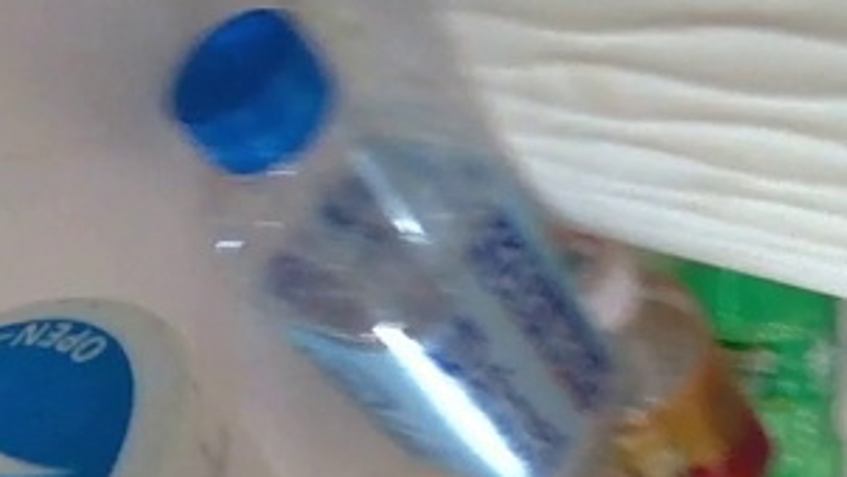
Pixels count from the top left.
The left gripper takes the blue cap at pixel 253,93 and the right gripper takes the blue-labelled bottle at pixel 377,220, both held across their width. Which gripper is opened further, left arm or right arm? Right arm.
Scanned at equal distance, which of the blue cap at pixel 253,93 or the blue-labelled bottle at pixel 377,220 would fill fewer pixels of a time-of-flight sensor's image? The blue cap.
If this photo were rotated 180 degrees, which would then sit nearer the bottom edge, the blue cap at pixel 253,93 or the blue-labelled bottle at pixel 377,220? The blue cap.
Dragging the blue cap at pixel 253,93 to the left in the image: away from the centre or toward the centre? Away from the centre.
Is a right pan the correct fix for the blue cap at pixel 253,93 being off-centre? No.
